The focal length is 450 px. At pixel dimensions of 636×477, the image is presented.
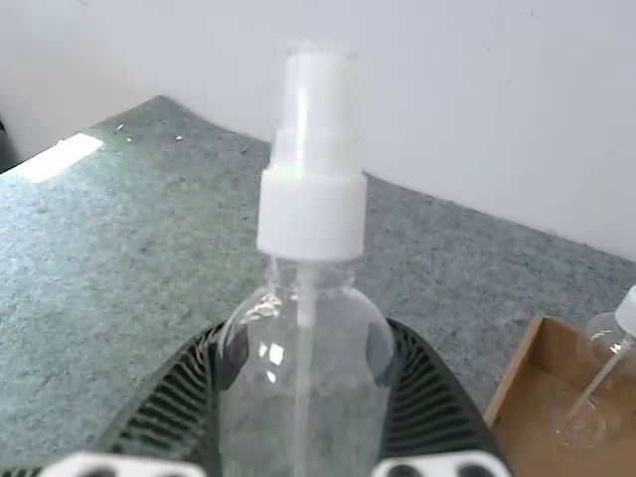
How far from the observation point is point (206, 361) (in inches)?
4.09

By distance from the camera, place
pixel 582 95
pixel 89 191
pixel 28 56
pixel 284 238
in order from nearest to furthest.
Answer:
pixel 284 238 → pixel 582 95 → pixel 89 191 → pixel 28 56

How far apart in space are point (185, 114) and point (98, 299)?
307 mm

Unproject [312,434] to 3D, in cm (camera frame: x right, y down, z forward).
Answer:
(-0.3, 4.5, 10.3)

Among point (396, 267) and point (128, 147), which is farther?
point (128, 147)

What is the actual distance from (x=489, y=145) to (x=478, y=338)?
178mm

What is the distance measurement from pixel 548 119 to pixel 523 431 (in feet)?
0.808

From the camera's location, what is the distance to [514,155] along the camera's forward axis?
404mm

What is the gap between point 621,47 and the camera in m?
0.323

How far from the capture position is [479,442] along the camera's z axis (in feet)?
0.265

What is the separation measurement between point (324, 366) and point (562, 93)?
1.153 ft

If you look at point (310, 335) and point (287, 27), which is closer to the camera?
point (310, 335)

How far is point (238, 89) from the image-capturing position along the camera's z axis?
541 millimetres

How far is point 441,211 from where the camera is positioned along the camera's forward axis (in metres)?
0.445

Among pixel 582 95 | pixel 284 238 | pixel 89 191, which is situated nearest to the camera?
pixel 284 238

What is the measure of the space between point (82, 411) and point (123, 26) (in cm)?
49.4

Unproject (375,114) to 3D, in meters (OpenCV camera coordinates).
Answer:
(0.049, -0.126, 0.454)

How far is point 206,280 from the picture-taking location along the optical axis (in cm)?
38.2

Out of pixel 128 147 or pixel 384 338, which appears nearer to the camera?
pixel 384 338

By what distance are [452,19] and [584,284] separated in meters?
0.248

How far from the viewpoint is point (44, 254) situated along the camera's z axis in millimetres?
423

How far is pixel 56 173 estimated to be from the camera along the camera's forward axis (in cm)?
52.1

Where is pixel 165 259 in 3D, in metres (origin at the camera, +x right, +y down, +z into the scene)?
(-0.145, 0.018, 0.403)
